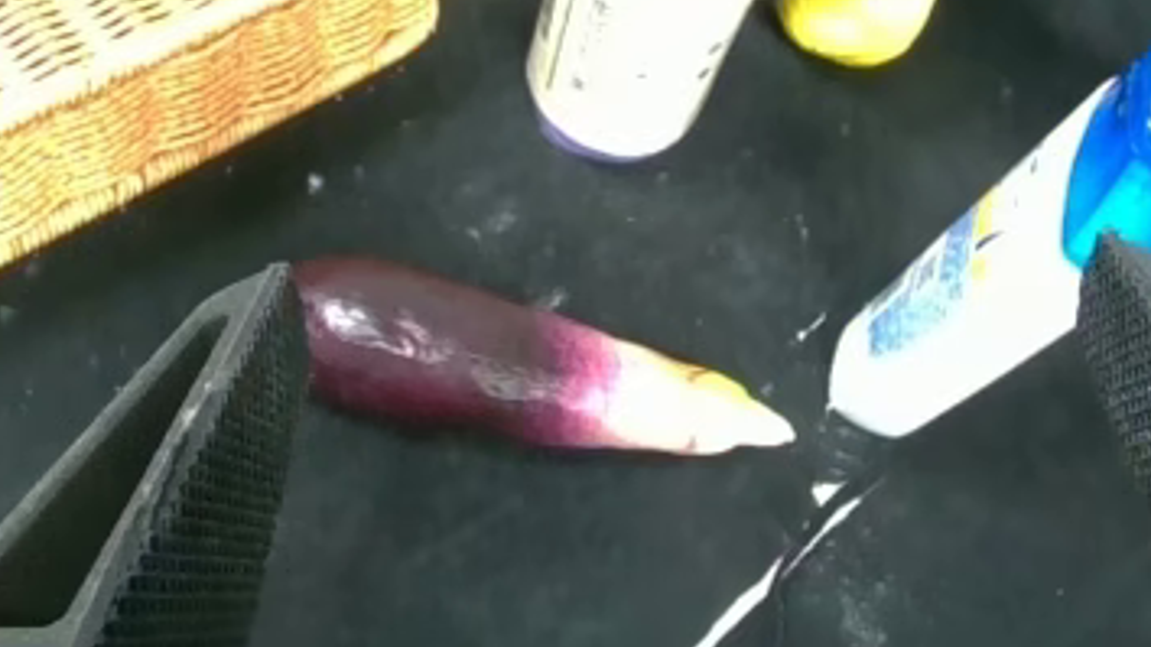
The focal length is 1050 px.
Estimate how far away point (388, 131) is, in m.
0.373
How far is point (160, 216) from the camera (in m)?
0.340
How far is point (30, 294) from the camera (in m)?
0.320
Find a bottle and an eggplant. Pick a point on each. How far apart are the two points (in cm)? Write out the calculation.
Bottle: at (1016, 245), depth ≈ 27.2 cm
Eggplant: at (515, 365), depth ≈ 30.9 cm
Gap across the image ≈ 13.7 cm
Depth gap = 30.9 - 27.2 = 3.7 cm
Straight-line distance = sqrt(gap across the image^2 + depth gap^2) = sqrt(13.7^2 + 3.7^2) = 14.2 cm
